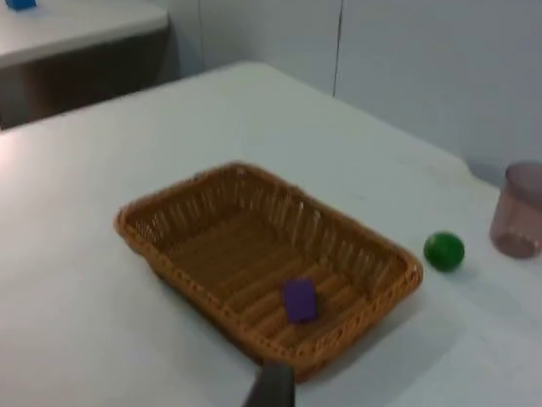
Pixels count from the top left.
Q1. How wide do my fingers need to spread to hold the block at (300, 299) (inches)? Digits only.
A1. 1.3

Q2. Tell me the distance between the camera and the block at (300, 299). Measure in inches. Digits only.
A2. 23.4

